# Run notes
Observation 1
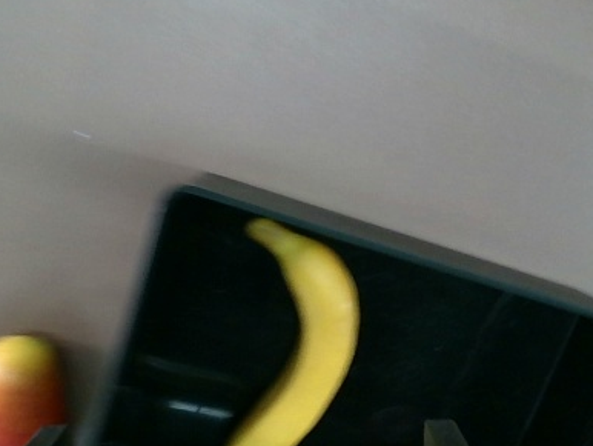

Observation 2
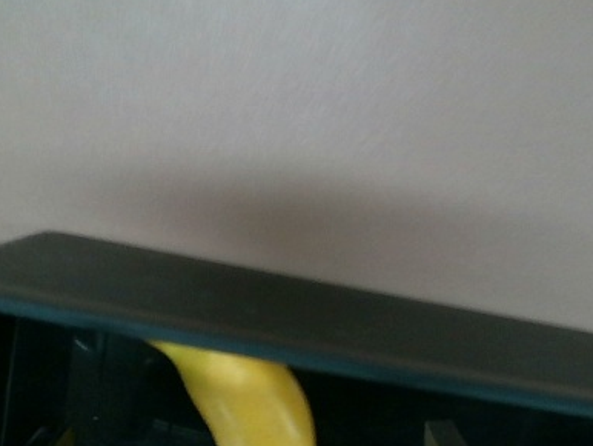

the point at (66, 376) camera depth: 25.9 centimetres
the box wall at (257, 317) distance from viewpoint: 18.5 centimetres
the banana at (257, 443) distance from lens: 23.1 centimetres
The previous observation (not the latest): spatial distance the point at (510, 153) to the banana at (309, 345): 19.3 centimetres
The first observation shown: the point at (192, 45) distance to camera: 38.0 centimetres
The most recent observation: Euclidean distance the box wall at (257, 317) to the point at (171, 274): 4.7 centimetres
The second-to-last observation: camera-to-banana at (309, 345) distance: 40.2 centimetres
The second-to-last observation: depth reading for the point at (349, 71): 39.3 centimetres
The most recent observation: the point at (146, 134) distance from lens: 24.1 centimetres
